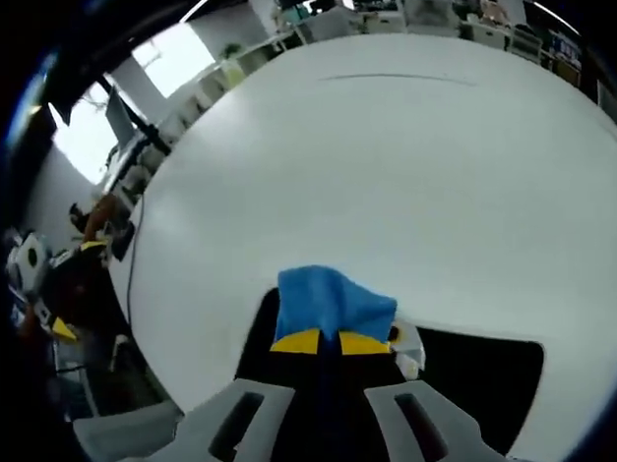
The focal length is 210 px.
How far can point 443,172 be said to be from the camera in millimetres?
156

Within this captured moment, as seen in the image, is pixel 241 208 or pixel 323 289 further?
pixel 241 208

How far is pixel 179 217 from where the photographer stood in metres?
0.278

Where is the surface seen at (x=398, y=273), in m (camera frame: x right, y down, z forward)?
(0.062, 0.030, 0.133)

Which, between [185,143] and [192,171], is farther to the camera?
[185,143]

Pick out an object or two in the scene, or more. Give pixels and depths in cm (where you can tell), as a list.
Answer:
- blue cloth (333, 300): 11.2 cm
- bright window (175, 56)

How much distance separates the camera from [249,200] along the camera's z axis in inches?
8.93

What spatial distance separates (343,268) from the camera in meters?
0.150

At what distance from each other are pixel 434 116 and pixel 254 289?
281mm

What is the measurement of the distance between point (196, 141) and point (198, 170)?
6.98 inches

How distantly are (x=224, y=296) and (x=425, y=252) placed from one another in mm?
176

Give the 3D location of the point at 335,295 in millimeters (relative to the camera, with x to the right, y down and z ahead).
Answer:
(15, 37, 114)

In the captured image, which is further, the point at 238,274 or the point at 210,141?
the point at 210,141

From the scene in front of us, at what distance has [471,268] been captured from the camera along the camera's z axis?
112 millimetres

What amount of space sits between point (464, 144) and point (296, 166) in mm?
191

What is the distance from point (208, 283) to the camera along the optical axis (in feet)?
0.632

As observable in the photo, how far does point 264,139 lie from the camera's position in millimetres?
287

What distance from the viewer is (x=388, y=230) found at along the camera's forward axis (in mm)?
151
